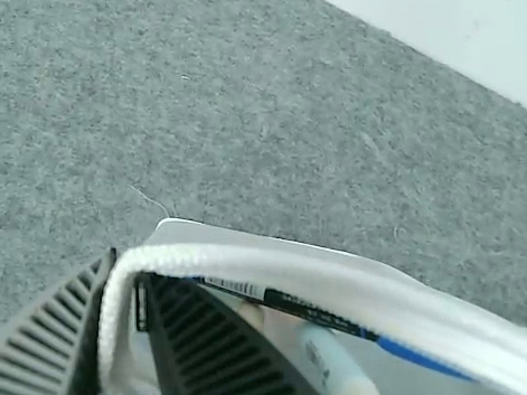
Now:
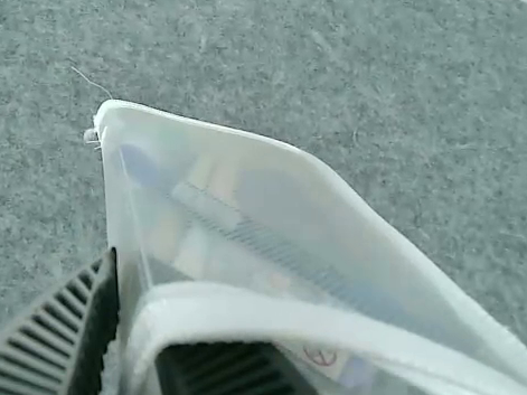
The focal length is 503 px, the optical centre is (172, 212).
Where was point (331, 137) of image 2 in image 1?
[373, 230]
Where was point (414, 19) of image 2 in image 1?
[455, 133]
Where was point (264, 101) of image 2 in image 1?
[314, 190]
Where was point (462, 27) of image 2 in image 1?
[499, 144]
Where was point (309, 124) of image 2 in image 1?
[354, 216]
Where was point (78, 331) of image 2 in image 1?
on the gripper
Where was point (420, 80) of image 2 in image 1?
[458, 187]
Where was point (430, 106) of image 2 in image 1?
[467, 213]
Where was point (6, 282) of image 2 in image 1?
hidden
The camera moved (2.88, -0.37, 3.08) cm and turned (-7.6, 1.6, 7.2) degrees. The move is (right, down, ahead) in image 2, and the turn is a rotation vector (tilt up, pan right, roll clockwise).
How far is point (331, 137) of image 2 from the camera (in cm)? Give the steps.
In image 1: (373, 230)
Lens distortion: small
Corrected for the turn = (373, 230) rotated by (7.6, -1.6, -7.2) degrees = (355, 139)
Parallax in x = 355 - 331 = 24 px
Pixels from centre = 355 - 172 = 183 px
Depth = (focal length * move right - pixels from centre * move ahead) / parallax = (503 * 2.88 - 183 * 3.08) / 24 = (1448.64 - 563.64) / 24 = 885 / 24 = 36.9 cm
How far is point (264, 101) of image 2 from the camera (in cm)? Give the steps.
In image 1: (314, 190)
Lens distortion: small
Corrected for the turn = (314, 190) rotated by (7.6, -1.6, -7.2) degrees = (293, 106)
Parallax in x = 293 - 264 = 29 px
Pixels from centre = 293 - 172 = 121 px
Depth = (focal length * move right - pixels from centre * move ahead) / parallax = (503 * 2.88 - 121 * 3.08) / 29 = (1448.64 - 372.68) / 29 = 1075.96 / 29 = 37.1 cm
